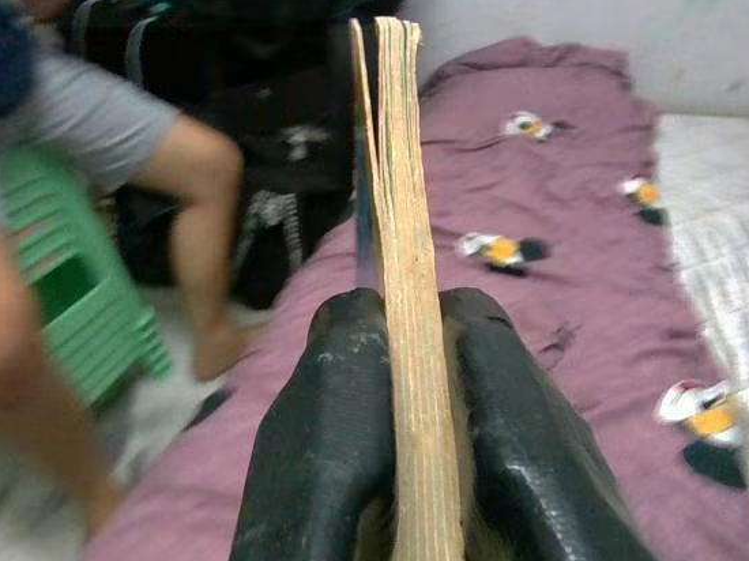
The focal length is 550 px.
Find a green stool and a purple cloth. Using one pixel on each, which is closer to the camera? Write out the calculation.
Green stool: at (100, 326), depth ≈ 98.2 cm
Purple cloth: at (602, 313), depth ≈ 64.4 cm
Depths: 64.4 < 98.2
Closer to the camera: purple cloth
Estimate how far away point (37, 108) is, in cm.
82.6
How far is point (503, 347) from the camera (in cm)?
7.1
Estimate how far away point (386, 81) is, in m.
0.12
